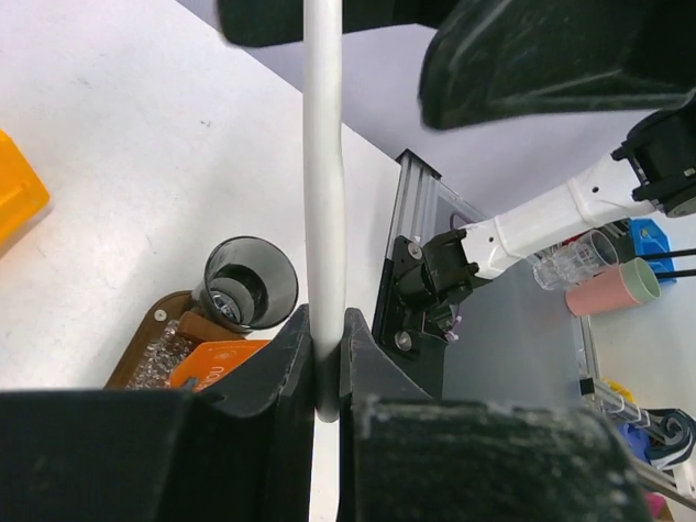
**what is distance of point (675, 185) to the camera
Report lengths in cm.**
Looks like 39.2 centimeters.

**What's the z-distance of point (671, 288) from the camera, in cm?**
About 231.3 centimeters from the camera.

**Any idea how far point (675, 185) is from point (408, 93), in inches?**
I get 17.4 inches.

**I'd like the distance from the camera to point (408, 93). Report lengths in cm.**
72.7 centimeters from the camera.

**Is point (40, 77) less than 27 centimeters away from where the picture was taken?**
no

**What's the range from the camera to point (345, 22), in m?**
Depth: 0.126 meters.

